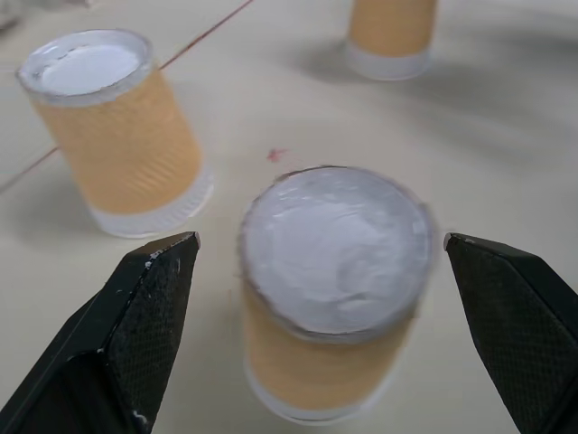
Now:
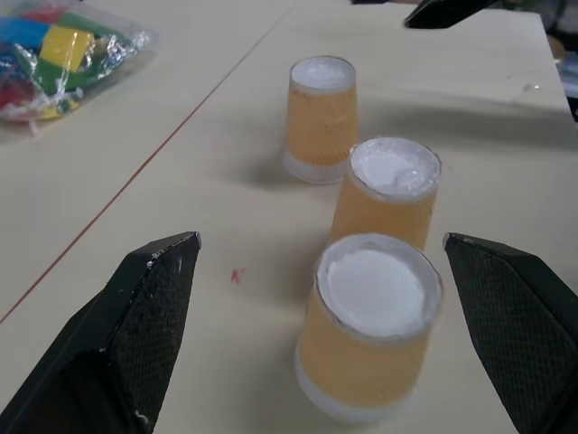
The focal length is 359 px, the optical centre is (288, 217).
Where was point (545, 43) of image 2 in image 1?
out of view
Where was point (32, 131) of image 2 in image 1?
[87, 2]
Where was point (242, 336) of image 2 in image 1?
hidden
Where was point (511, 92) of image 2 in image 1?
out of view
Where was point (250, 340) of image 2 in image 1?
hidden
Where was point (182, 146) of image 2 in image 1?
[237, 29]
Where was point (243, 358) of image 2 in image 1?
hidden
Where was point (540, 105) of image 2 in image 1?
out of view
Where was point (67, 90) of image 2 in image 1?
out of view
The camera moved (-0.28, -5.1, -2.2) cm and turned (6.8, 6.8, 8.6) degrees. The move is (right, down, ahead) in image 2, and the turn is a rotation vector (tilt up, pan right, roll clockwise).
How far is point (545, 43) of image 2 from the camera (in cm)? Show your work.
Match in image 1: out of view, so can't triangulate
Depth ≈ 49.3 cm
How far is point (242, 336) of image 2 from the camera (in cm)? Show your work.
Match in image 1: hidden, so can't triangulate
Depth ≈ 22.7 cm
